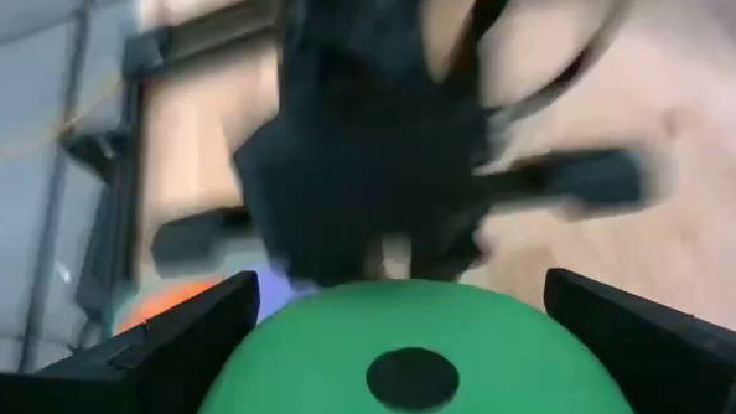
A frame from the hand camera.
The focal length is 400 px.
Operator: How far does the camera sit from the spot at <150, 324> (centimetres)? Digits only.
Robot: 7.4
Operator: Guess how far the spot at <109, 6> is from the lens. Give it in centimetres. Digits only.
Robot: 42.0
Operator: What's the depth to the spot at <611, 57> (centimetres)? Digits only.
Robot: 29.9
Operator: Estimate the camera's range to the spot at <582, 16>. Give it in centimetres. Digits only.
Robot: 31.4
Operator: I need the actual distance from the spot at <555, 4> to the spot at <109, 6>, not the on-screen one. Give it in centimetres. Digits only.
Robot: 43.7
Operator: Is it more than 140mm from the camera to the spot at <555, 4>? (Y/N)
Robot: Y
